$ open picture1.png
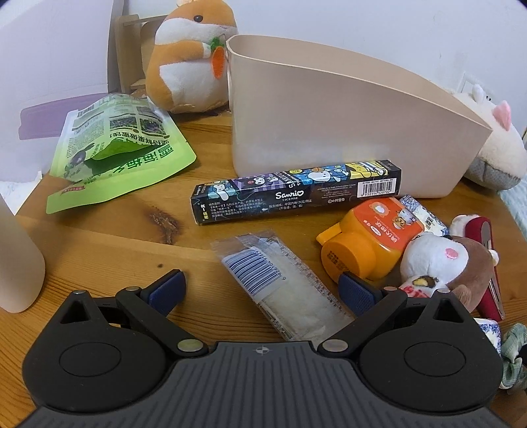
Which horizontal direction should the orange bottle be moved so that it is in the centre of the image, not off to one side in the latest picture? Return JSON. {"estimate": "left"}
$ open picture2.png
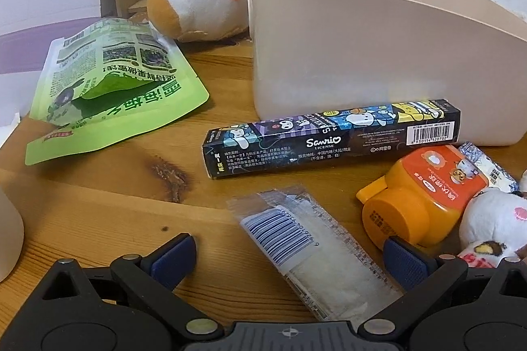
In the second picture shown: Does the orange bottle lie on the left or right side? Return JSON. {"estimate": "right"}
